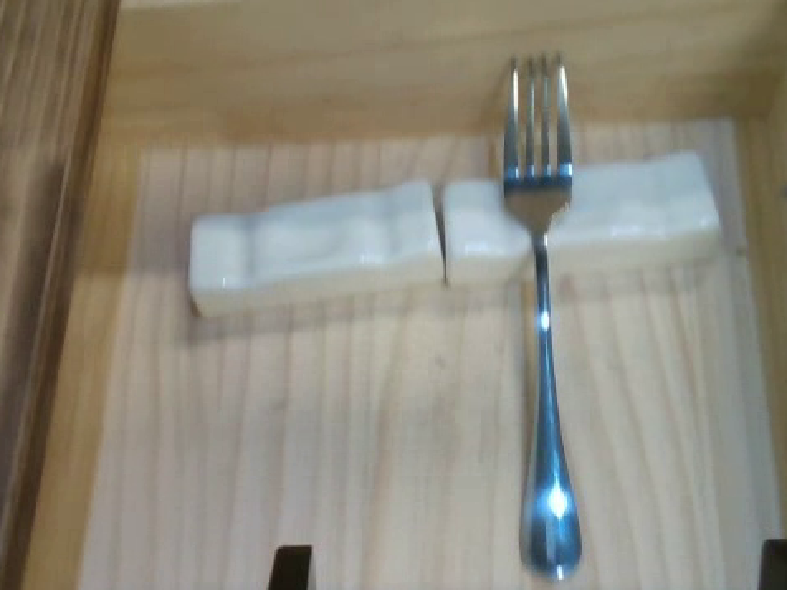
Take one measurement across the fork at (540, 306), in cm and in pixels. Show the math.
Real size ≈ 19.9 cm
Edge pixels: (534, 62), (547, 576)
Apparent size = √((547 - 534)² + (576 - 62)²) = 514 px
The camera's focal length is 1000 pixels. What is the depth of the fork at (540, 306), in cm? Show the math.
Distance from the camera = focal length · real size / apparent size = 1000 · 19.9 / 514 = 38.7 cm
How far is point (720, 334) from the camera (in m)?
0.384
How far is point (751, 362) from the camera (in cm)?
37.8
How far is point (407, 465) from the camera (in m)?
0.383
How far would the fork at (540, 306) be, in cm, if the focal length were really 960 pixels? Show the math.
Distance from the camera = focal length · real size / apparent size = 960 · 19.9 / 514 = 37.2 cm
